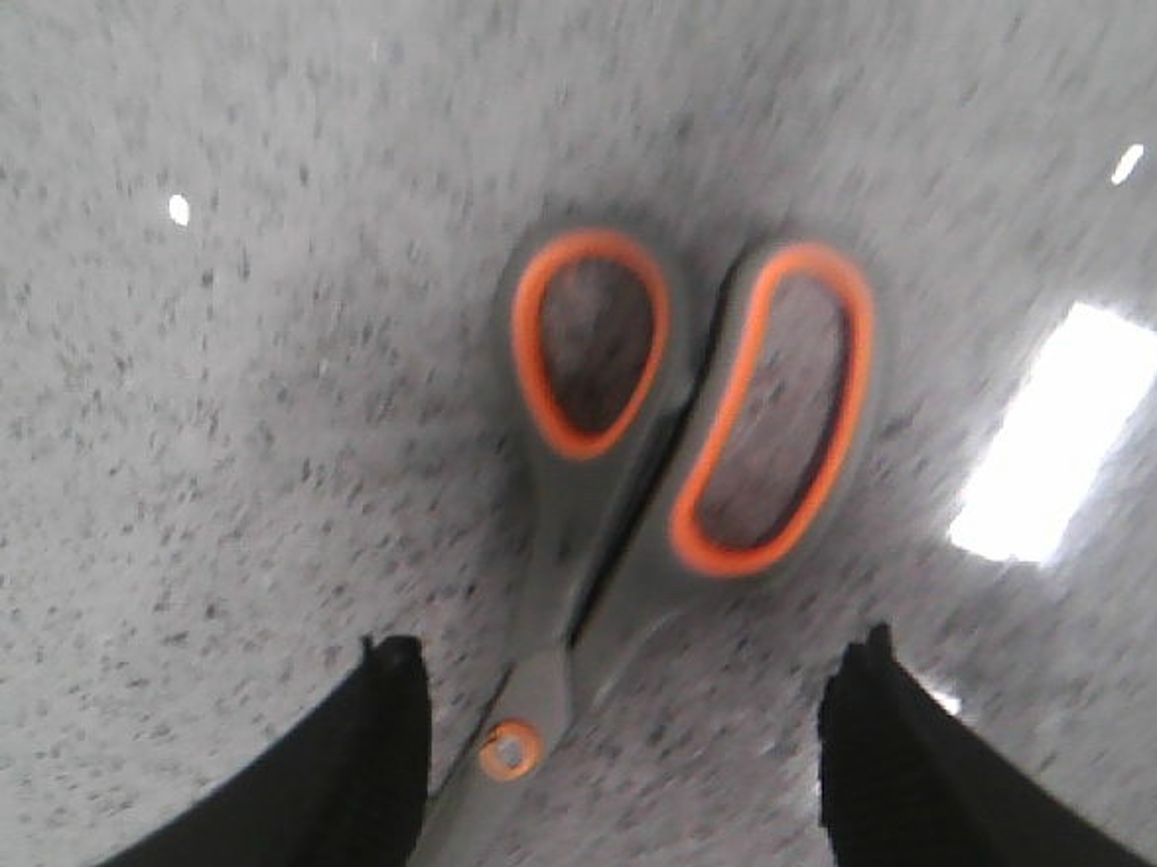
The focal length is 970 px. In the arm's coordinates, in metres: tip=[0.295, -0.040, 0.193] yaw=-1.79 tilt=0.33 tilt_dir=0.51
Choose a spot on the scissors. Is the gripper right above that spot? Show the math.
Scissors: at (623, 552)
Where the gripper would land: (704, 566)
Error right in the image ≈ -0.017 m
Error up in the image ≈ 0.001 m
Image right, in the arm's axes = (cos(yaw), sin(yaw)) = (cos(-1.79), sin(-1.79)) = (-0.217, -0.976)
Image up, in the arm's axes = (-sin(yaw), cos(yaw)) = (0.976, -0.217)
Move = error right · image right + error up · image up = -0.017 · (-0.217, -0.976) + 0.001 · (0.976, -0.217) = (0.005, 0.016) m
Goal = tip + move = (0.295, -0.040) + (0.005, 0.016) = (0.300, -0.024) m
Distance to move = √(0.005² + 0.016²) = 0.017 m
Lined up (within 0.02 m)? 0.017 < 0.02, so yes
